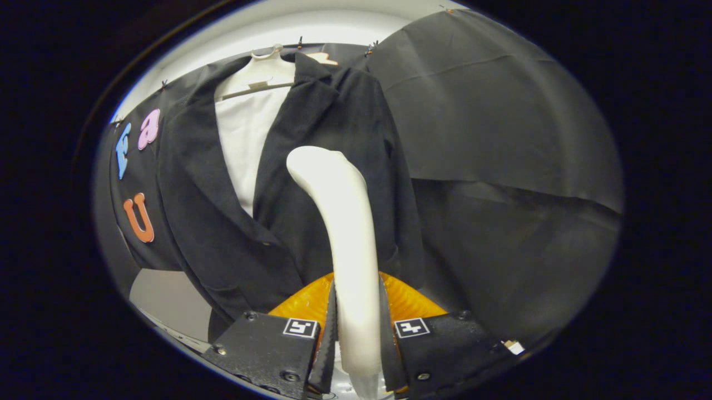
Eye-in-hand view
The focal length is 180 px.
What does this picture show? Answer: A gripper holds a long, curved white object in front of a dark jacket hanging against a black backdrop.
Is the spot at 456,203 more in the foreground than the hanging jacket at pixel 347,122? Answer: nope
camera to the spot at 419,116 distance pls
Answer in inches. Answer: 18 inches
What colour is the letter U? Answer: The letter U is orange.
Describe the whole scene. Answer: A wide, rounded camera view shows a dark jacket with something white inside its open front, hanging against black material. To the left are three colourful letters, and a pale surface shows above the backdrop. At the bottom, a gripper with black-and-white square markers holds a smooth, curved white object.
